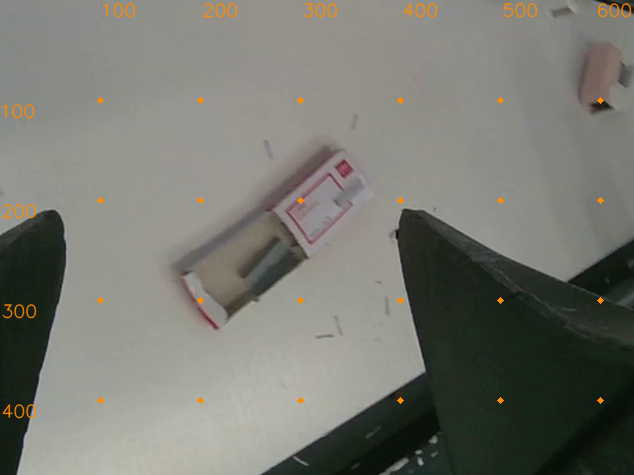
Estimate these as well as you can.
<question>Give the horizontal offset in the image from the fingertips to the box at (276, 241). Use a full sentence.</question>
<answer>To line the gripper up with the box at (276, 241), it needs to move 1.0 in to the right.</answer>
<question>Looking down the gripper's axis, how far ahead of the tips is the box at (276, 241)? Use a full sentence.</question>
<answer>Only counting the approach direction, the box at (276, 241) is forward of the fingertip plane by 4.3 in.</answer>
